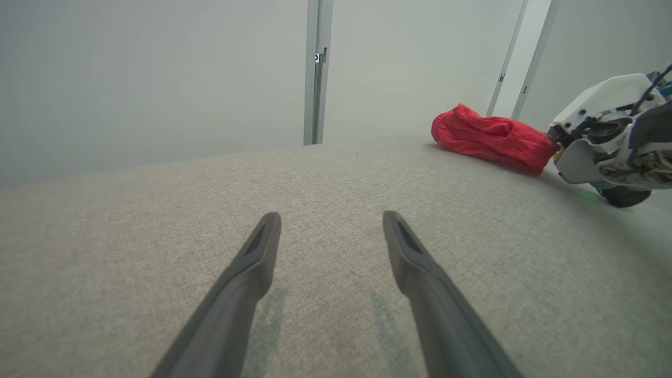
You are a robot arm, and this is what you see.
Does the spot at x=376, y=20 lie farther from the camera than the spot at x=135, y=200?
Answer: yep
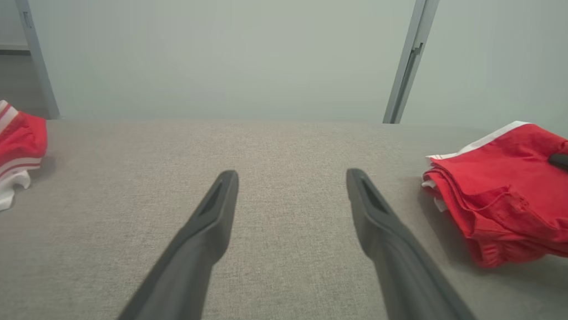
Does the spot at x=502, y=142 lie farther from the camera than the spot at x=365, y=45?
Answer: nope
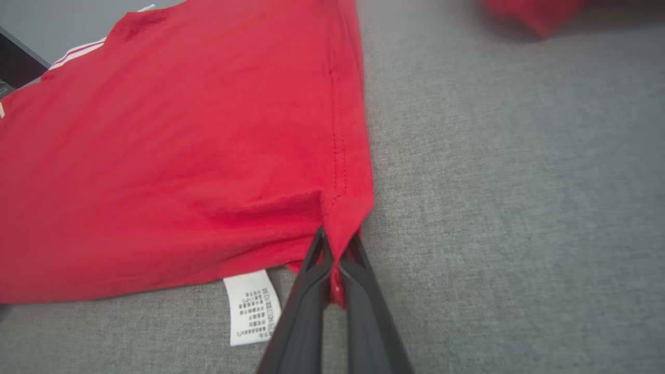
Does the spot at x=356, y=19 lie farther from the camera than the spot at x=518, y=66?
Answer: yep
